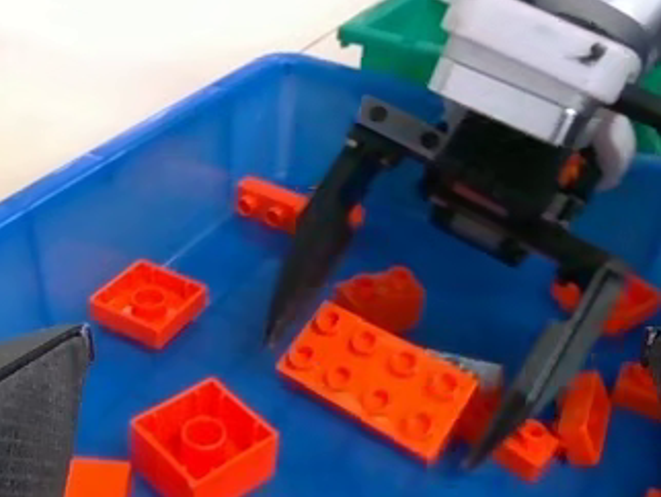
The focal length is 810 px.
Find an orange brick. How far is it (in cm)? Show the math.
Pixel: (352, 364)
Edge pixels: (298, 336), (455, 422)
Span in the image = √((455 − 298)² + (422 − 336)²) = 179 px
True span ≈ 5.8 cm
Distance from the camera = focal length × true span / span in the image = 810 × 5.8 / 179 = 26.2 cm
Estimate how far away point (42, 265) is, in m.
0.251
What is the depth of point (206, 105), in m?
0.312
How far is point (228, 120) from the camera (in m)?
0.330
